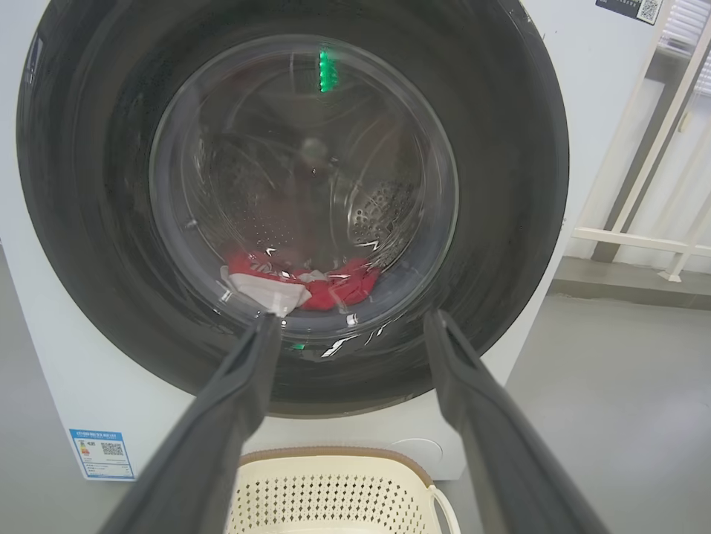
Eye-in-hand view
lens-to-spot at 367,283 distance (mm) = 448
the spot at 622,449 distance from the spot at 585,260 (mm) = 777
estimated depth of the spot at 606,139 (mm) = 336
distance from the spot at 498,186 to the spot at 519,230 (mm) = 46
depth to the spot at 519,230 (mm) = 329
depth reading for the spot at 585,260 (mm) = 1306
